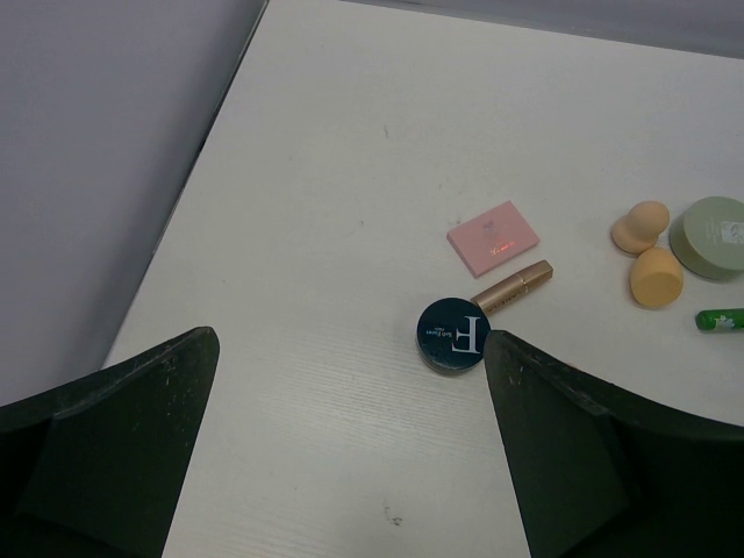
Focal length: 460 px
Where would you grab the pink palette, its left or right side, to pull it in toward the middle of the image? left
Suppose two grippers wait at opposite side edges of the image. Which one, left or right, has the shorter reach to the pink palette? right
